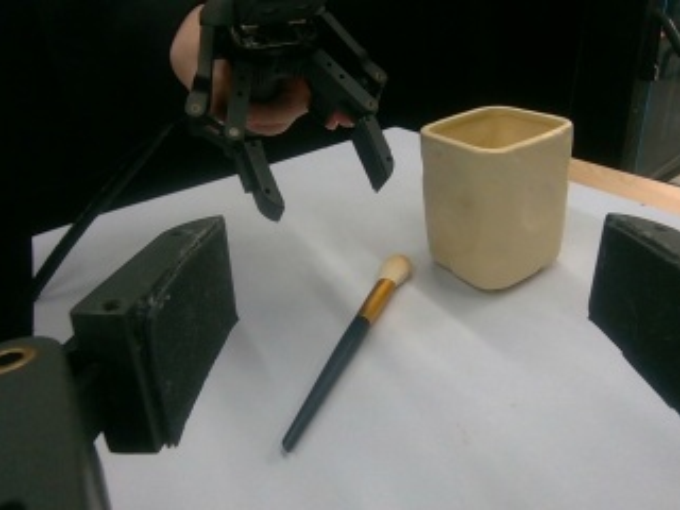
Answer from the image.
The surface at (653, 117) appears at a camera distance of 1523 mm.
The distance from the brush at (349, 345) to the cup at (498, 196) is 133 mm.
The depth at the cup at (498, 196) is 283 mm.
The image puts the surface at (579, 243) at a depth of 367 mm.
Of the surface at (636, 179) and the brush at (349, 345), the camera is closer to the brush at (349, 345).
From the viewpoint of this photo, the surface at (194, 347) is 90 mm away.
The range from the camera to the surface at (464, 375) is 268 mm.
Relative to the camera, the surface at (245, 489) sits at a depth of 230 mm.
